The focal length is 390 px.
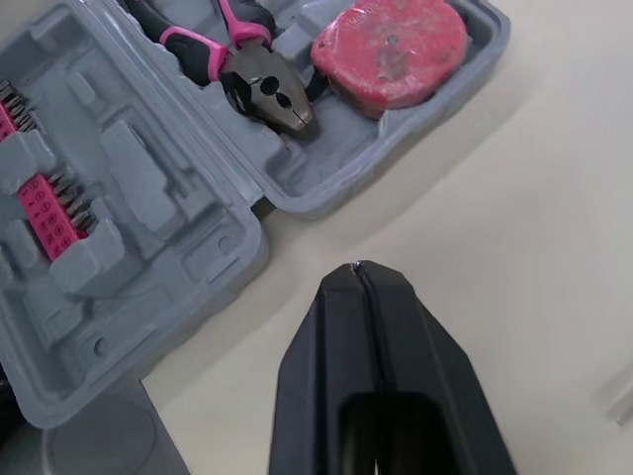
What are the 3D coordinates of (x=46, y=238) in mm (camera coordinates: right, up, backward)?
(-123, 0, -175)

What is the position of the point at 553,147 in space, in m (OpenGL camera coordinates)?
(0.095, 0.037, -0.156)

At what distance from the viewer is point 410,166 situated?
0.167 metres

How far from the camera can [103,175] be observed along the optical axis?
0.616 ft

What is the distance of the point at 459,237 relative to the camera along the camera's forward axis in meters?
0.154

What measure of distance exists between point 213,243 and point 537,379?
134 millimetres

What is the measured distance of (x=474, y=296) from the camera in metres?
0.148

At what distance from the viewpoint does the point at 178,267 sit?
16.6 cm

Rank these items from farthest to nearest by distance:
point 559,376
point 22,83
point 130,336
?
1. point 22,83
2. point 130,336
3. point 559,376

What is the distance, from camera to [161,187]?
16.8 cm

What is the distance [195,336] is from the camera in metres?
0.164

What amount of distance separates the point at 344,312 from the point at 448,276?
0.304 feet

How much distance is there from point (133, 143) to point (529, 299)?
180 millimetres

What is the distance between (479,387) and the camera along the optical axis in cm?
6.1

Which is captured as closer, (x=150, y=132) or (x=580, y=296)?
(x=580, y=296)

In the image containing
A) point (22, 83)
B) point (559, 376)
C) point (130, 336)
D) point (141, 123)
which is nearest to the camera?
point (559, 376)

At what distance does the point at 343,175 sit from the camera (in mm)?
151

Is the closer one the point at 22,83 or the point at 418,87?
the point at 418,87

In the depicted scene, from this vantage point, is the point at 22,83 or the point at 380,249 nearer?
the point at 380,249

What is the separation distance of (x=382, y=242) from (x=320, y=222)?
1.09 inches

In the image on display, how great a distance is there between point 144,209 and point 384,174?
0.104 meters

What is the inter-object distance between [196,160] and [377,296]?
0.122m

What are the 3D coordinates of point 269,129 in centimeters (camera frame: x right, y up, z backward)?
(-2.1, 4.8, -17.0)
